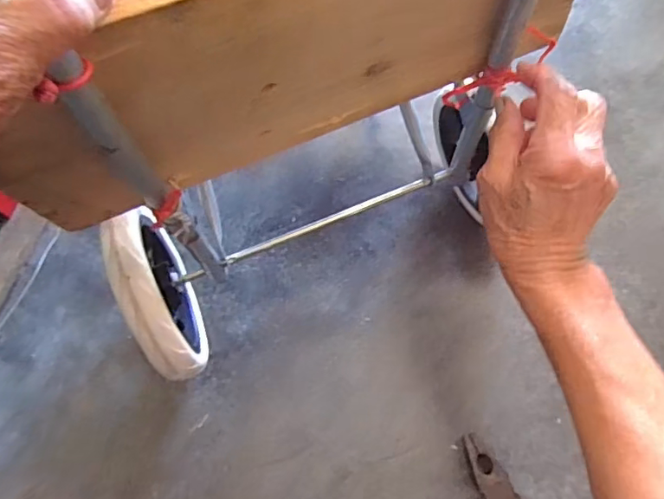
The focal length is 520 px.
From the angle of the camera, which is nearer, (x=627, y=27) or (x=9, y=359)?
(x=9, y=359)

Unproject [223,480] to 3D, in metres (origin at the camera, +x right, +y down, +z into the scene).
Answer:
(-0.086, 0.187, 0.463)

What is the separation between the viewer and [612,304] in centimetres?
28.4

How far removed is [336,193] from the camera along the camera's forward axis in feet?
1.807

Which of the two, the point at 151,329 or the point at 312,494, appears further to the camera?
the point at 312,494

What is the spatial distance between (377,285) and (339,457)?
153mm

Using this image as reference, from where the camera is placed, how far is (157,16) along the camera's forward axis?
211 mm

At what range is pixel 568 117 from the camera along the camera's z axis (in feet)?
0.879

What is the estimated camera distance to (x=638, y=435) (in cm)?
23.7

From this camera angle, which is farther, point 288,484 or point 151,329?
point 288,484

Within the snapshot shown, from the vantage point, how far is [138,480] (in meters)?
0.458

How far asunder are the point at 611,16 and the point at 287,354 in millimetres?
591

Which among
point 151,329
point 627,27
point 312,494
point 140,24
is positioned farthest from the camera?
point 627,27

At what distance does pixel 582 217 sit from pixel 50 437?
451 millimetres

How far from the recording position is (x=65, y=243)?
541 mm

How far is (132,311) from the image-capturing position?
0.366 metres

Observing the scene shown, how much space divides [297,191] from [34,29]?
38.9cm

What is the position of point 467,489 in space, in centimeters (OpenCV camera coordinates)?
(11.3, 19.3, 44.2)

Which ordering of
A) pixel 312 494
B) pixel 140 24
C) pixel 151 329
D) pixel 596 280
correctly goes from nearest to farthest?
pixel 140 24 < pixel 596 280 < pixel 151 329 < pixel 312 494

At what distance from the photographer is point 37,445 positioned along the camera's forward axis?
474mm

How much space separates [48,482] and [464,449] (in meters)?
0.337

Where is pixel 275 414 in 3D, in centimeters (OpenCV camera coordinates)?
(-4.6, 14.0, 47.7)

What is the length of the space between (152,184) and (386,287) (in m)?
0.275
